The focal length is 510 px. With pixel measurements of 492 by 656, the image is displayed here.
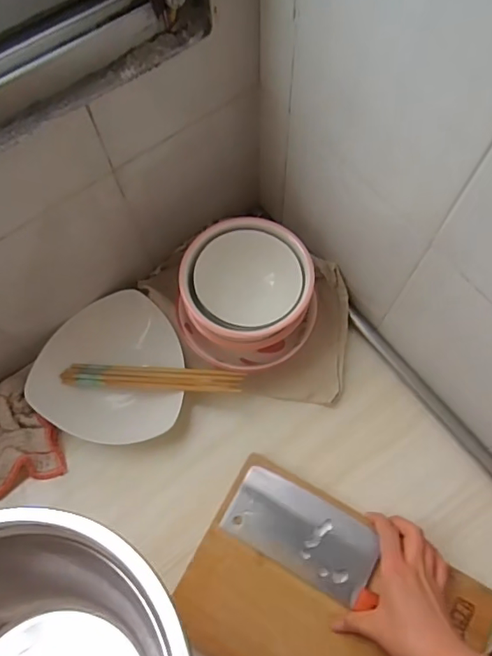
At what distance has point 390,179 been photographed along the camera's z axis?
0.459 m

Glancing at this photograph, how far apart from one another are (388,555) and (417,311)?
0.263 m

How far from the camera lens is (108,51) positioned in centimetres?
43.1

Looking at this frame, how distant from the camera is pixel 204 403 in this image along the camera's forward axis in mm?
666

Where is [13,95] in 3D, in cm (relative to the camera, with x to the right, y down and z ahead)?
(-18.8, -18.7, 41.4)

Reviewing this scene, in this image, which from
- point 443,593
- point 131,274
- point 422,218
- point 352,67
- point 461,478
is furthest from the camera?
point 131,274

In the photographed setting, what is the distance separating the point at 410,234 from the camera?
0.488 m

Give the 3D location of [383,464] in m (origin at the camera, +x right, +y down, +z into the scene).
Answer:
(0.166, 0.165, 0.620)

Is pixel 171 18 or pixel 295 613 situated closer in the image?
pixel 171 18

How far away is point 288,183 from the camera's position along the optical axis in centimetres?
62.7

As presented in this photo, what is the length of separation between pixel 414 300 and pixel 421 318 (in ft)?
0.097

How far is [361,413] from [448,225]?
0.284 metres

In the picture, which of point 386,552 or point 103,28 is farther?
point 386,552

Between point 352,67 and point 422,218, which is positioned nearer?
point 352,67

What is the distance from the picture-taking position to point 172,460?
0.647m

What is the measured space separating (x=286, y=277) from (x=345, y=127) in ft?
0.639

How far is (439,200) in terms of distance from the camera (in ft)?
1.389

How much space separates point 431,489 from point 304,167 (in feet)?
1.317

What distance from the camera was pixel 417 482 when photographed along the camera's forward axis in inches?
24.06

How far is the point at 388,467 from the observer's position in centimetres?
61.9

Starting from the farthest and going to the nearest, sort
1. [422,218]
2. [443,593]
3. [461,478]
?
[461,478] > [443,593] > [422,218]

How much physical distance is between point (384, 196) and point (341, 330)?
22.1cm

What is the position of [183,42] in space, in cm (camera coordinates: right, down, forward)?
(-5.5, -25.0, 45.1)
